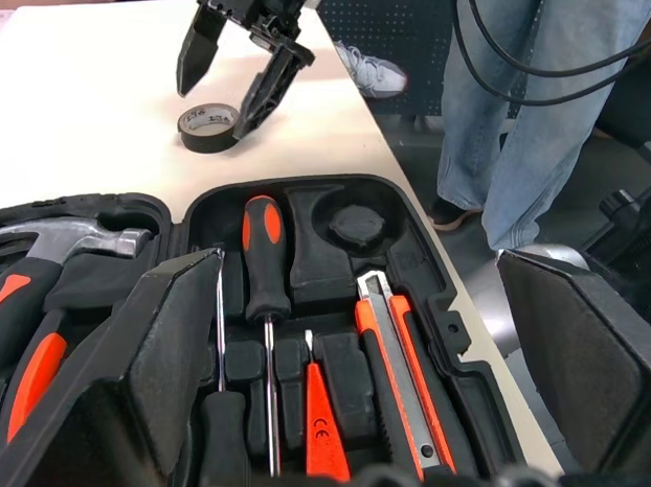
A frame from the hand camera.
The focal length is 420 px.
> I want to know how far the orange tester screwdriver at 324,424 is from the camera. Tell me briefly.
Roughly 0.178 meters.
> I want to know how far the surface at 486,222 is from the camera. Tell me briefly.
Roughly 1.007 meters.
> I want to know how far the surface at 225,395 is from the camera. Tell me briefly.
Roughly 0.185 meters.
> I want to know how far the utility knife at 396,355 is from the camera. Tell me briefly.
Roughly 0.202 meters.
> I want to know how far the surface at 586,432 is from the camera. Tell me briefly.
Roughly 0.069 meters.
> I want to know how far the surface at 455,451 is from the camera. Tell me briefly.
Roughly 0.172 meters.
